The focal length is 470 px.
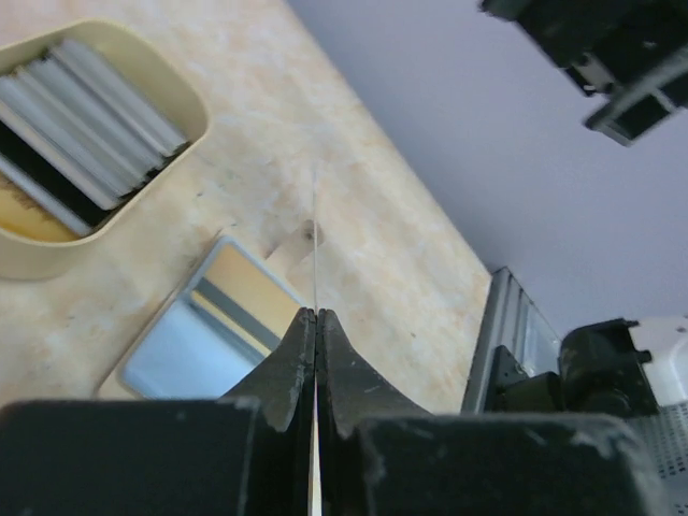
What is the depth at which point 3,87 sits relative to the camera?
230mm

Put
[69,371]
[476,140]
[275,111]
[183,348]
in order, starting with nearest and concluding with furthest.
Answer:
1. [69,371]
2. [183,348]
3. [275,111]
4. [476,140]

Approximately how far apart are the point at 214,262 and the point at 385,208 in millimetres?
303

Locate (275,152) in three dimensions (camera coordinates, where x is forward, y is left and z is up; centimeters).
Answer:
(44.7, 6.6, 10.2)

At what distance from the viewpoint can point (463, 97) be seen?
2.295ft

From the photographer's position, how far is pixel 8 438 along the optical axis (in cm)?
3.1

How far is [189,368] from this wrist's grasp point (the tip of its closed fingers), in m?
0.14

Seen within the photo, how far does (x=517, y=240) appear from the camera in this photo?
0.76m

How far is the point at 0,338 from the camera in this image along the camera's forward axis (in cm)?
20.3

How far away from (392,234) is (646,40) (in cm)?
32.7

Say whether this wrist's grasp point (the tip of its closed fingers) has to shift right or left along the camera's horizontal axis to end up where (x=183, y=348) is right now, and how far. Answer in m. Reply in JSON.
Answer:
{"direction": "left", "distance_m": 0.083}

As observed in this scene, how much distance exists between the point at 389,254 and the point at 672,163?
0.43m

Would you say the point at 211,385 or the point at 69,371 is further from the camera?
the point at 211,385

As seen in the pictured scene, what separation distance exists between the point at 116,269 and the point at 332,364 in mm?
212

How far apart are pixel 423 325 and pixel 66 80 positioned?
0.38 meters

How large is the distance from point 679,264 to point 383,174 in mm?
456

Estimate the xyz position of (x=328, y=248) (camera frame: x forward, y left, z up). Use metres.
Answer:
(0.434, 0.015, 0.008)

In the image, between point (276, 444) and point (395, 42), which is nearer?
point (276, 444)

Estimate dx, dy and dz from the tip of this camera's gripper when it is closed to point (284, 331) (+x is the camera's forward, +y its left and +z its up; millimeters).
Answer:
(169, 32, -31)

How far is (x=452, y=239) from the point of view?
0.67 metres

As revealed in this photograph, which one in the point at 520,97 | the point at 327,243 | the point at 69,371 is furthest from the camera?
the point at 520,97

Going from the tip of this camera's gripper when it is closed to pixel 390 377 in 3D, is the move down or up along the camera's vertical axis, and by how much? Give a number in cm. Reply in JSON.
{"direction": "down", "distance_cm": 8.5}

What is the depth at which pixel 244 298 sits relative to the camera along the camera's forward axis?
0.31 meters

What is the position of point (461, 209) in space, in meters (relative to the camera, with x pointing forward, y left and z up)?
(0.770, -0.191, 0.080)

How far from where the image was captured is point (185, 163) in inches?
13.66

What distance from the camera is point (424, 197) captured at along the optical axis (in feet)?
2.21

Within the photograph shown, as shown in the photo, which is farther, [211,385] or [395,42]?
[395,42]
